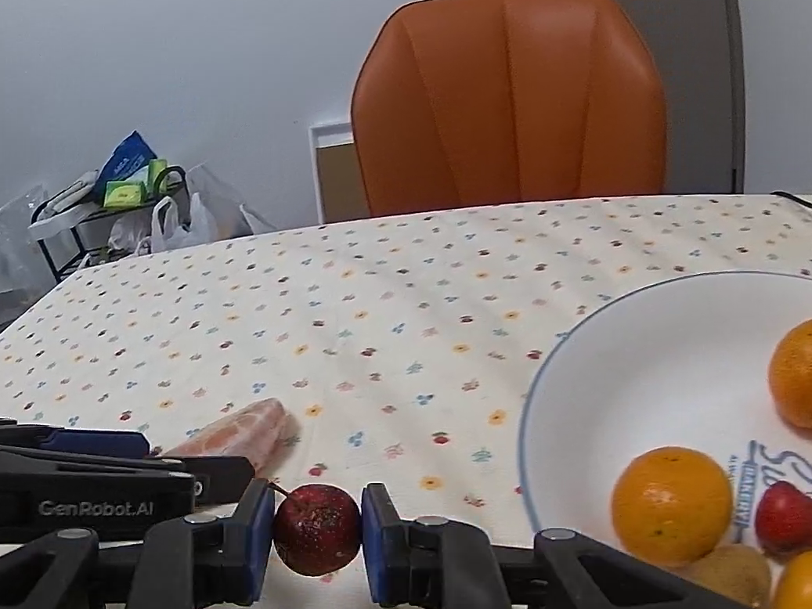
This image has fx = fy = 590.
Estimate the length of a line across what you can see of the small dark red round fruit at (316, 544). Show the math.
Actual size ≈ 2.1 cm
Endpoints: (316, 484), (316, 577)
Size in the image = 577 − 484 = 93 px
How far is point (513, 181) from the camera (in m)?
0.870
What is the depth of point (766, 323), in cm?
20.3
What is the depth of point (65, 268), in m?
2.171
